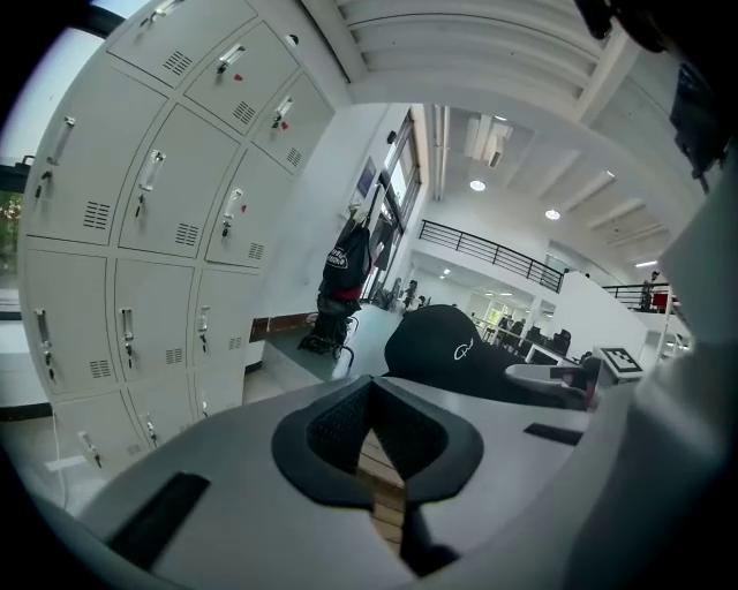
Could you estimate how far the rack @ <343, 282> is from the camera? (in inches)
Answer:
45 inches
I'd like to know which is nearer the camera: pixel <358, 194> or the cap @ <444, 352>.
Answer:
the cap @ <444, 352>
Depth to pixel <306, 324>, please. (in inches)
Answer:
78 inches
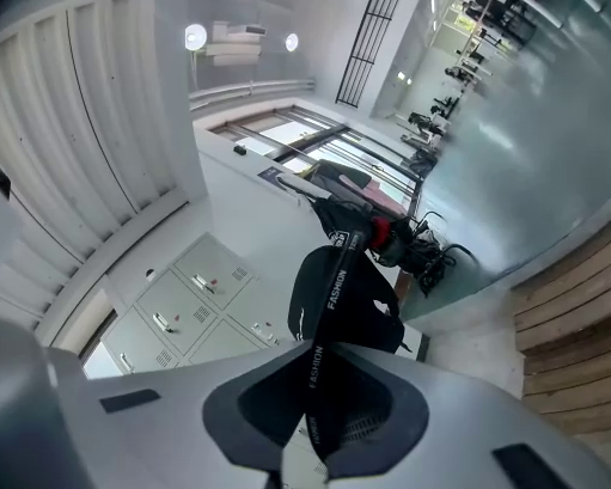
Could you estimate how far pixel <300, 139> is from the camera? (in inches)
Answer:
140 inches
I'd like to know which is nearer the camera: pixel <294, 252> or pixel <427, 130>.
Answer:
pixel <294, 252>
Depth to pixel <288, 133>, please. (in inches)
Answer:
153 inches
